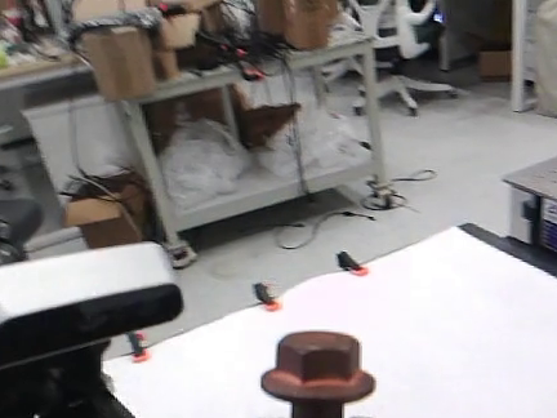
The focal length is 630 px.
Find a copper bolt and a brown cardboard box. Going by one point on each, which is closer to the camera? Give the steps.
Copper bolt: at (316, 374), depth: about 10.1 cm
Brown cardboard box: at (119, 52), depth: about 192.7 cm
Comparison: 10.1 < 192.7
Closer: copper bolt
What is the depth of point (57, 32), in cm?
277.1
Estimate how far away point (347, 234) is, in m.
2.465
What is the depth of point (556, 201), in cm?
80.0
